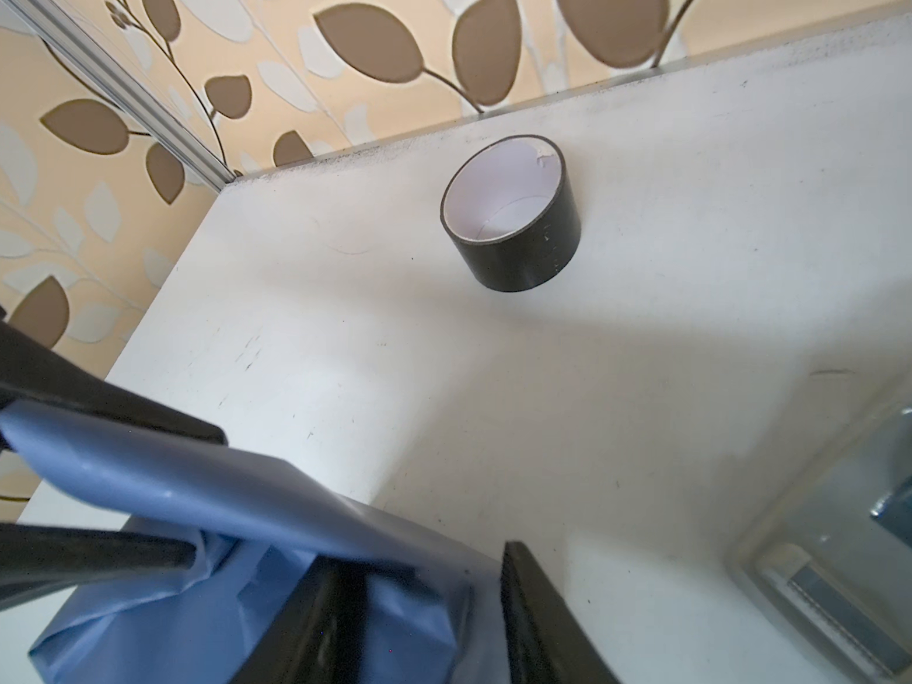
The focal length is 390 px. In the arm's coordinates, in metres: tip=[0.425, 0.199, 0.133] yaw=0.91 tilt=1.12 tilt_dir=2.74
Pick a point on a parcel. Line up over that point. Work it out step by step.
Parcel: at (142, 642)
Spot straight below the gripper: (420, 564)
Offset right in the picture ~ -0.072 m
Offset up in the picture ~ -0.014 m
Picture right, in the arm's axes = (cos(yaw), sin(yaw)) = (cos(0.91), sin(0.91)) = (0.614, 0.790)
Picture up, in the arm's axes = (-sin(yaw), cos(yaw)) = (-0.790, 0.614)
Move = offset right * picture right + offset up * picture up = -0.072 * (0.614, 0.790) + (-0.014) * (-0.790, 0.614) = (-0.033, -0.065) m
Goal = tip + move = (0.425, 0.199) + (-0.033, -0.065) = (0.392, 0.134) m
Distance to move = sqrt((-0.033)**2 + (-0.065)**2) = 0.073 m
Already lined up (within 0.02 m)? 0.073 >= 0.02, so no
